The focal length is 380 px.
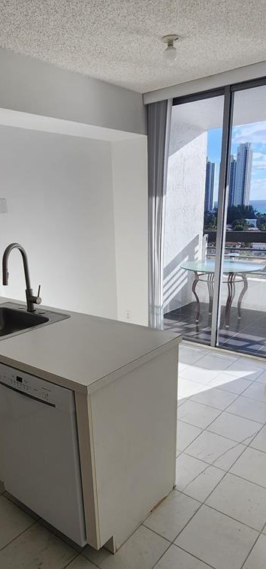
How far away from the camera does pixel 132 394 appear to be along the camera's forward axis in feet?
5.07

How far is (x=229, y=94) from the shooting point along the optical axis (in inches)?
138

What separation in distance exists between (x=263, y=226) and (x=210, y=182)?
2.22ft

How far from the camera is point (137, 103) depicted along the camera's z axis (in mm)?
3859

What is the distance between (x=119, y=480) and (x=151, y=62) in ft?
9.41

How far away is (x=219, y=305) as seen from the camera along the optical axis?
3.91m

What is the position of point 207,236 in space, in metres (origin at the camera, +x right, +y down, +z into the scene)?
(0.74, -0.45, 3.89)

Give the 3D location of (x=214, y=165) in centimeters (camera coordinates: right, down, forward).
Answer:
(76, -108, 374)

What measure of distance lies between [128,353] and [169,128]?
2.90 metres

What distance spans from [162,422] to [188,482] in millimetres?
574

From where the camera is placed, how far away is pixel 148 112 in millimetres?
3972

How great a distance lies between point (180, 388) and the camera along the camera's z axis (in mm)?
3210

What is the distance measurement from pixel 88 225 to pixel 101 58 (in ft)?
4.76

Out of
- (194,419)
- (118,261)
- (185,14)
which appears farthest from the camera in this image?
(118,261)

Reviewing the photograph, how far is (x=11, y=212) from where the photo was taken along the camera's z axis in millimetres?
3141

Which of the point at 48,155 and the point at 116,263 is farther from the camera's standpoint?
the point at 116,263

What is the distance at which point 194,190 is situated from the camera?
400 centimetres

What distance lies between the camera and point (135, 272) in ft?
14.1

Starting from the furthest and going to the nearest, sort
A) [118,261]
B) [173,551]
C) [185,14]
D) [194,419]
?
[118,261]
[194,419]
[185,14]
[173,551]

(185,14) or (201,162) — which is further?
(201,162)

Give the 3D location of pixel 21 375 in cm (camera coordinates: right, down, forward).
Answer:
(-46, 38, 150)

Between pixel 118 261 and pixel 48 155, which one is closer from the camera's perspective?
pixel 48 155

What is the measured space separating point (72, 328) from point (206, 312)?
2.62 meters
